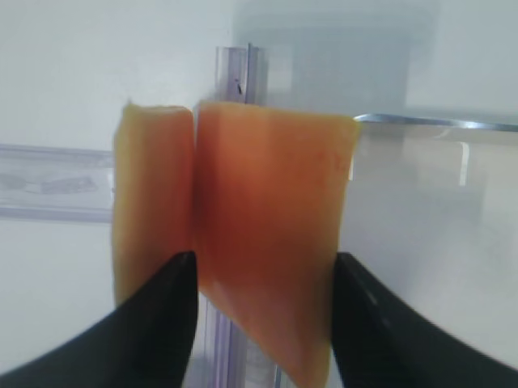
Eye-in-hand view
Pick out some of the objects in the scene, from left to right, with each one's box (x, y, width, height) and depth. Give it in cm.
clear plastic container: [0, 145, 113, 77], 18.7 cm
clear plastic container: [207, 44, 83, 344], 20.7 cm
clear plastic container: [340, 115, 178, 252], 19.2 cm

